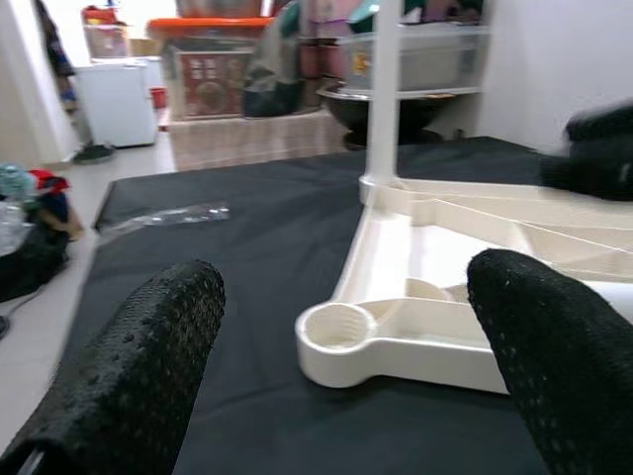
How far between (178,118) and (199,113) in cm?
6.0

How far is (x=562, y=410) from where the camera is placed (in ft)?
0.225

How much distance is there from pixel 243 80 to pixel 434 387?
103.9 cm

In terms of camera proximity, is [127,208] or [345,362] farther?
[127,208]

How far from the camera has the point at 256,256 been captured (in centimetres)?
43.3

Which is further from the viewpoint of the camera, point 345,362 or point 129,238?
point 129,238

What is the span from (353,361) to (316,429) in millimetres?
48

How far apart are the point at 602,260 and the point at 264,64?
3.220 feet

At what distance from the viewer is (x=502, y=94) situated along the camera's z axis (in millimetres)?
844

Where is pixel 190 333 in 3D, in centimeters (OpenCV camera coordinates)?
(-2.5, 1.9, 7.9)

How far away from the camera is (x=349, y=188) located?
2.000 ft

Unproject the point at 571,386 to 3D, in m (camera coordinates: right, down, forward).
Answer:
(0.042, 0.025, 0.066)

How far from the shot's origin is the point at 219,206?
55.9 cm

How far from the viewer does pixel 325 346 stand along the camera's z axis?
0.956ft

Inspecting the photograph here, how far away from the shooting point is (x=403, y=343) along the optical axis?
26.5 centimetres

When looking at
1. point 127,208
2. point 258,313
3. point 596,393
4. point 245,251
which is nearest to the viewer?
point 596,393

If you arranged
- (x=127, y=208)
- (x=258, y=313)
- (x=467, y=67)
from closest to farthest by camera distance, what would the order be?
(x=258, y=313) < (x=127, y=208) < (x=467, y=67)

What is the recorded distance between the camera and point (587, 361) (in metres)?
0.063

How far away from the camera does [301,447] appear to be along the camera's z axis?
0.235 metres

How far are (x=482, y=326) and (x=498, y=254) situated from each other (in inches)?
0.70

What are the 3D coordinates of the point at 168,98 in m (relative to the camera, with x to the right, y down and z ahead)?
(-0.415, -0.387, 1.109)
